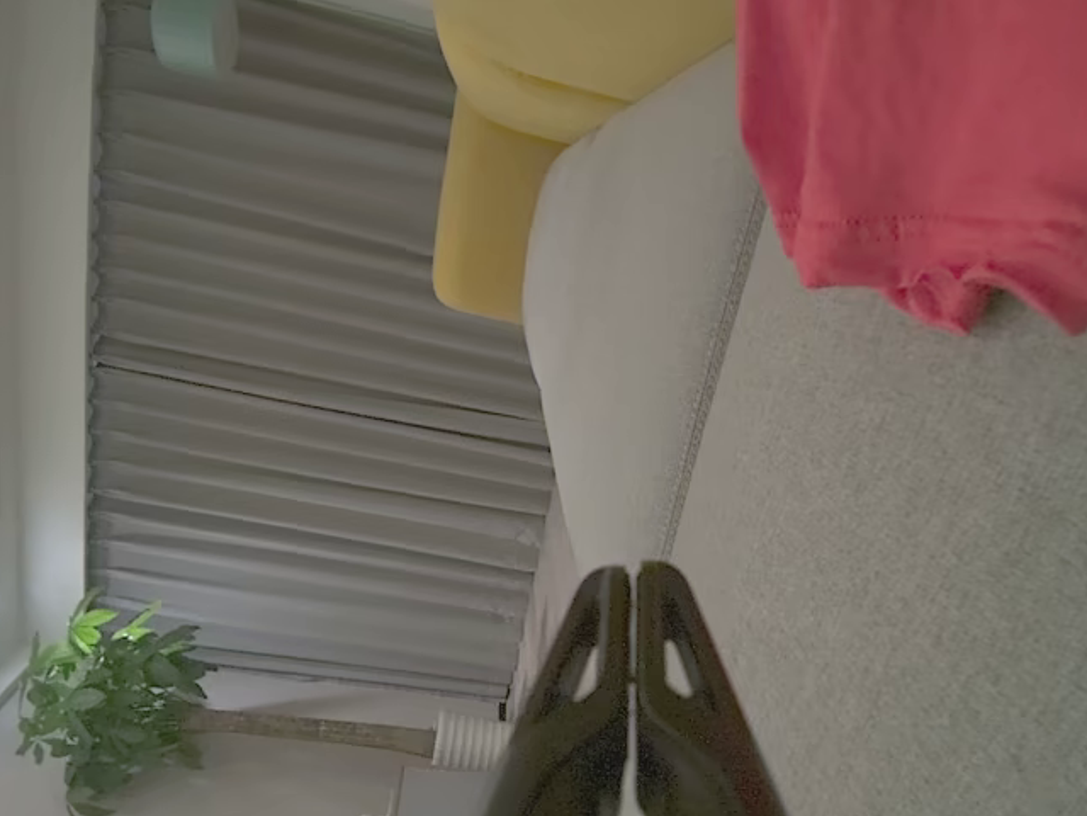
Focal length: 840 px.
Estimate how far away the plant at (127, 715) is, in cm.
325.6
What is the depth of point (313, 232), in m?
3.398
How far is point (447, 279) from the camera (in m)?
2.765
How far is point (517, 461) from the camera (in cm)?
387.8
